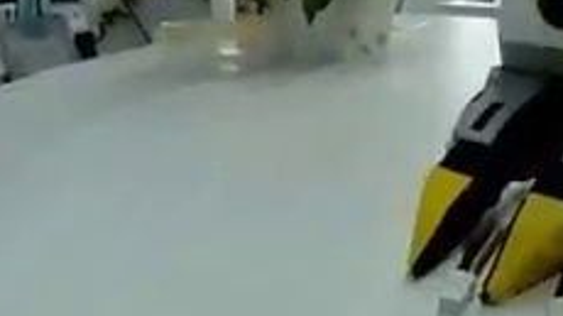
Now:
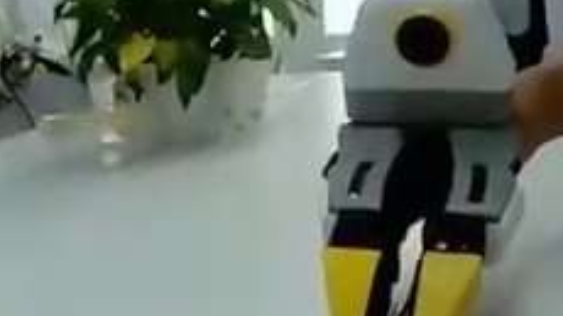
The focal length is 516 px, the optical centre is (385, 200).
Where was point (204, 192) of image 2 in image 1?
[324, 101]
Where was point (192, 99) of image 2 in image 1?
[317, 15]
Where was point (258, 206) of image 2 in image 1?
[379, 117]
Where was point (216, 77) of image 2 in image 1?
out of view
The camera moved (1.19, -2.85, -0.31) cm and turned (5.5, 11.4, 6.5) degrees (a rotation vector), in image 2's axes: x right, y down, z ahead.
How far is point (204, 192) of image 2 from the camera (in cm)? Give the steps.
In image 1: (324, 101)
Lens distortion: too large to triangulate
Estimated depth ≈ 48.5 cm
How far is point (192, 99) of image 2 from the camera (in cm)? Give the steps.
In image 1: (317, 15)
Lens distortion: too large to triangulate
Estimated depth ≈ 65.7 cm
